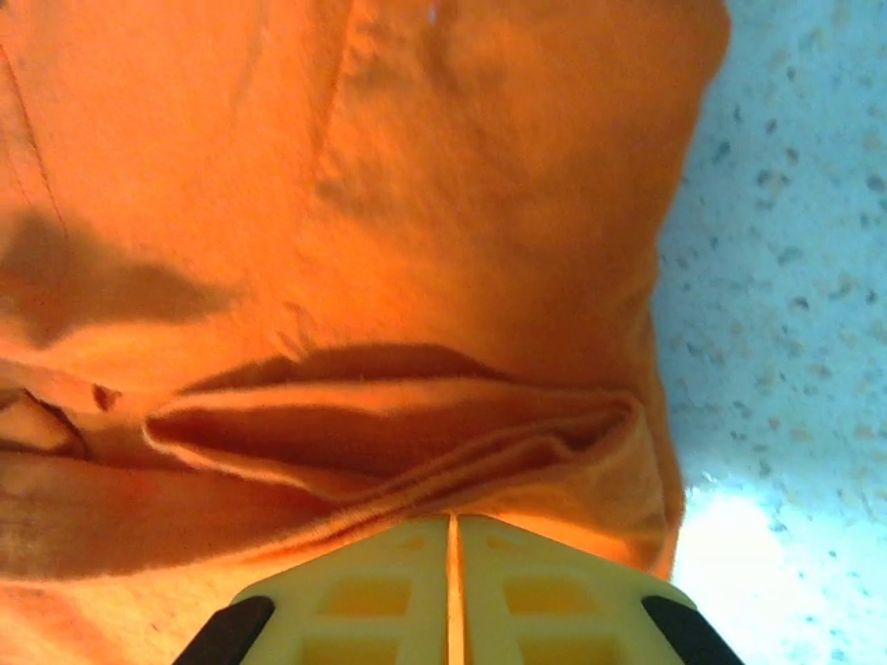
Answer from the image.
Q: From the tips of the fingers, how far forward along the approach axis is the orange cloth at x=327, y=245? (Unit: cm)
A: 3.2
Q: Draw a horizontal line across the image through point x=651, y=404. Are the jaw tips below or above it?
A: Below
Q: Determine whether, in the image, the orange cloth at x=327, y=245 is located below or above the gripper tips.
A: Above
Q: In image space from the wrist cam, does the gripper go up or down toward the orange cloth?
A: up
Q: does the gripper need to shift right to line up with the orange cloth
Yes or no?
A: No
